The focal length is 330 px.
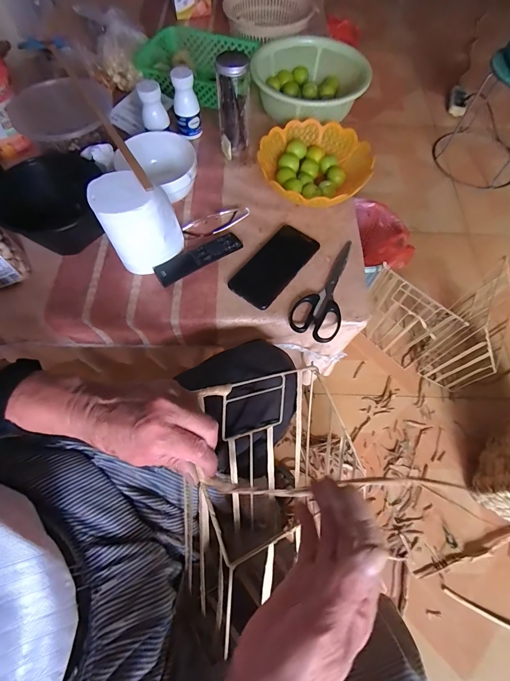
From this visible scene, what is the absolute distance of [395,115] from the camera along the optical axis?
132.0 centimetres

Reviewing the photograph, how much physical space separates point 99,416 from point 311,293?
35.1 centimetres

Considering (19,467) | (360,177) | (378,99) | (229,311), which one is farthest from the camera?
(378,99)

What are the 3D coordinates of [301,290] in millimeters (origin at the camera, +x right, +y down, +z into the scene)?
(74, -80, 521)

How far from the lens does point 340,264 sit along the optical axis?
0.543 metres

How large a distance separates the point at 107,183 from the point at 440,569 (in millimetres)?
994

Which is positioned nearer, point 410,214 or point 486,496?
point 486,496

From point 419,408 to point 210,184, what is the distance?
0.761 meters

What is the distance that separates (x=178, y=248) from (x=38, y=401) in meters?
0.308

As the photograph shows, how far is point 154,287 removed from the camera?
1.704ft

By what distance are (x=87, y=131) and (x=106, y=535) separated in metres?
0.603

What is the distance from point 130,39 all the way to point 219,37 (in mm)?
196

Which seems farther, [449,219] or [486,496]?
[449,219]

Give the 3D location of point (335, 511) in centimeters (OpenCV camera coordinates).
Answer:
(7.2, 15.2, 29.1)

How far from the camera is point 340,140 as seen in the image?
62.1 centimetres

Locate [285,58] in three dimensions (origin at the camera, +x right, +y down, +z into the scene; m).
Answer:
(0.066, -0.613, 0.713)

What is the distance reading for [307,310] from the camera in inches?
19.96

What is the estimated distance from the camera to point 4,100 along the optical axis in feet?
1.891

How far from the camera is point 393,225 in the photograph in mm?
885

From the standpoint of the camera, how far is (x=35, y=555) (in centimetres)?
25.5

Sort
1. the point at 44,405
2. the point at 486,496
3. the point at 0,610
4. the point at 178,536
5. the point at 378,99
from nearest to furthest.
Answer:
the point at 0,610 → the point at 44,405 → the point at 178,536 → the point at 486,496 → the point at 378,99

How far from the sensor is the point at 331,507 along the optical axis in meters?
0.295

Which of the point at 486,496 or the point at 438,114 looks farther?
the point at 438,114
